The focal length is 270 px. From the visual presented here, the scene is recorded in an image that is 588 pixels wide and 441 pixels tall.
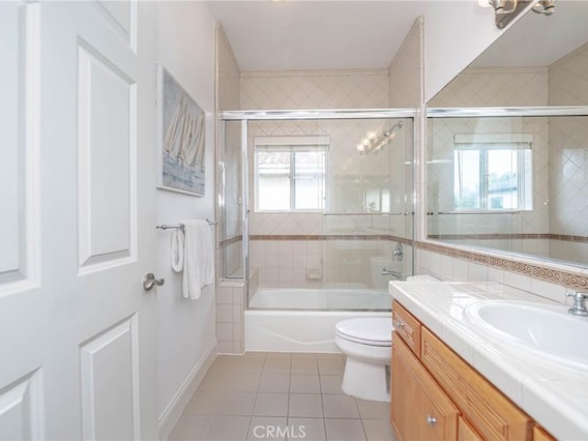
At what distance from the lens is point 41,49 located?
1.87 ft

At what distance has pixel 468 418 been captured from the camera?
724 millimetres

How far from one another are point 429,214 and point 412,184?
0.36m

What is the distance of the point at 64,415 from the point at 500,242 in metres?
1.75

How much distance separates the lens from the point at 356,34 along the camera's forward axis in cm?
246

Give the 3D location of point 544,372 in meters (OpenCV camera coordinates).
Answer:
(0.51, 0.31, 0.56)

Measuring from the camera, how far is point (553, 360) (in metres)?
0.59

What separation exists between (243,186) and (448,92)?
1.77 m

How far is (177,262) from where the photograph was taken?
1.45 m

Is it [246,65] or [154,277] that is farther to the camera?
[246,65]

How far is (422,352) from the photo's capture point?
100cm

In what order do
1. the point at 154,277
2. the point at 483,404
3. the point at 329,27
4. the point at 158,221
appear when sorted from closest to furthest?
the point at 483,404, the point at 154,277, the point at 158,221, the point at 329,27

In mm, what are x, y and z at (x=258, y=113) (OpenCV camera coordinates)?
(-323, -960, 2419)

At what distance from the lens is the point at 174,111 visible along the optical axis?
144 cm

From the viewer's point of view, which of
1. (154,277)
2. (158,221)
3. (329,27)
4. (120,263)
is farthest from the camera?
(329,27)

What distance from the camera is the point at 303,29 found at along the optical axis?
93.3 inches

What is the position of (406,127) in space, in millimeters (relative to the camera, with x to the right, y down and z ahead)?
(988, -818, 2393)

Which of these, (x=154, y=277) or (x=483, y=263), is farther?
(x=483, y=263)

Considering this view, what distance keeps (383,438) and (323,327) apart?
94cm

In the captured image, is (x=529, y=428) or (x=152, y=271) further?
(x=152, y=271)

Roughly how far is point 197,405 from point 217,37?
2717mm

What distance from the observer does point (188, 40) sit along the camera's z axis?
67.6 inches

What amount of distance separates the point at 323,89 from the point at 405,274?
2.20m
